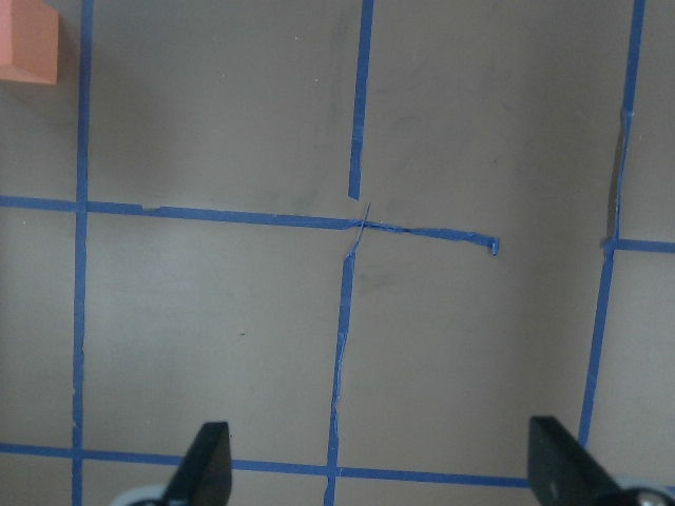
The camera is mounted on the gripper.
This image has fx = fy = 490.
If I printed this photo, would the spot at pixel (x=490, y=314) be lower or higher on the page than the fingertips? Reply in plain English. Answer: The spot at pixel (x=490, y=314) is higher in the photo.
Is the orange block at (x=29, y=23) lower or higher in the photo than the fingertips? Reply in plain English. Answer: In the photo, the orange block at (x=29, y=23) appears higher than the fingertips.
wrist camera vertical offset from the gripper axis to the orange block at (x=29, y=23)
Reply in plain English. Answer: On the wrist cam picture, the orange block at (x=29, y=23) is away from where the fingers aim, vertically, by 218 mm up.
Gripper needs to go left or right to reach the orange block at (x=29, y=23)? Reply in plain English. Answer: Compared with the jaws, the orange block at (x=29, y=23) is off to the left.
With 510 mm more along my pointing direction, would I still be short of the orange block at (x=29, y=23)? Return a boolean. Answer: False
